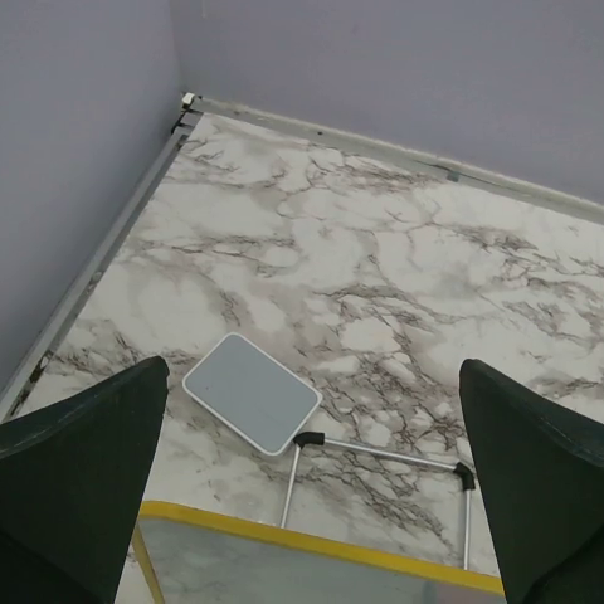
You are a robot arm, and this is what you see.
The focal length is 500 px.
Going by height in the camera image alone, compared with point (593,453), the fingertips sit higher.
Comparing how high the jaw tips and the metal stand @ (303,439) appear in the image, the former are higher.
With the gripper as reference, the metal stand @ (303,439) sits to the left.
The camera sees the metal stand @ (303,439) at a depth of 16.1 in.
